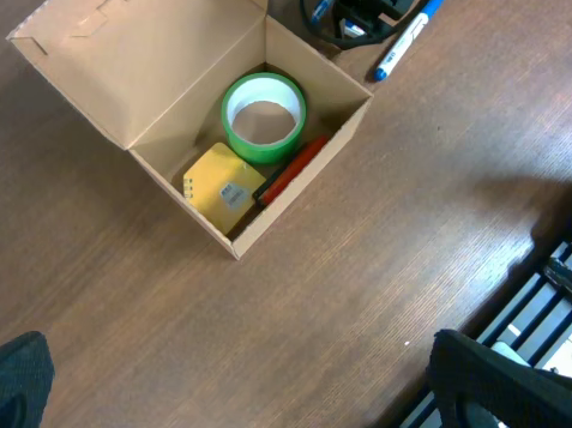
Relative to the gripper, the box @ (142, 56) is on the left.
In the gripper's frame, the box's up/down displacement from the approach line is 0.043 m up.
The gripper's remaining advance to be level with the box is 0.332 m.
